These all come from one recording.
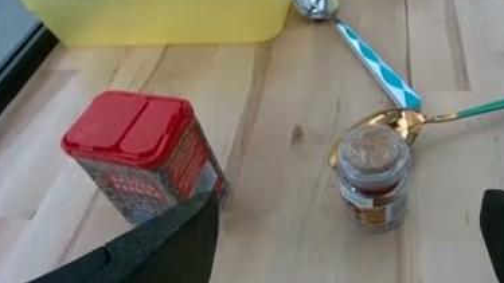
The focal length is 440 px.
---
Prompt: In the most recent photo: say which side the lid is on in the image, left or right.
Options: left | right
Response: left

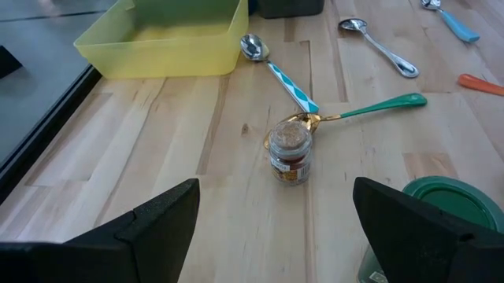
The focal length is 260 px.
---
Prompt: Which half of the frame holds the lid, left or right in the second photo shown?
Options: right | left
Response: right

